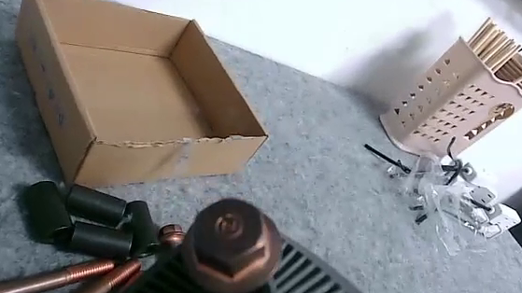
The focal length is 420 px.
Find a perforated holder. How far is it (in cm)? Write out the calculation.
Position in the image: (457, 100)
Opposite edges: (410, 152), (491, 73)
Apparent span = sqrt((491 - 410)**2 + (152 - 73)**2) = 113 px
Actual span ~ 15.3 cm
Depth = focal length * actual span / apparent span = 420 * 15.3 / 113 = 56.9 cm
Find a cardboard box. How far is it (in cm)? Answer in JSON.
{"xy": [139, 103], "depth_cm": 36.4}
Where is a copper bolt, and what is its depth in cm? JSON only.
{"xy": [171, 235], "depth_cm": 27.8}
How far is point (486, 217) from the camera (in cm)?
58.6
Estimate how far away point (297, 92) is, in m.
0.552
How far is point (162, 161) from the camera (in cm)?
29.2
